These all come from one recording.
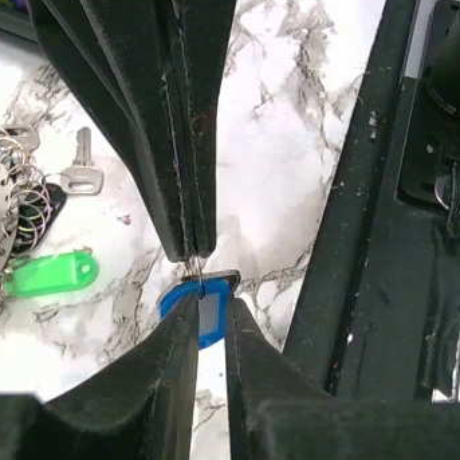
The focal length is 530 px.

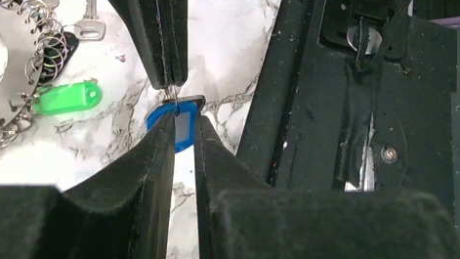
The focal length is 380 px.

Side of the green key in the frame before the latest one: left.
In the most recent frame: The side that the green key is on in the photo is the left.
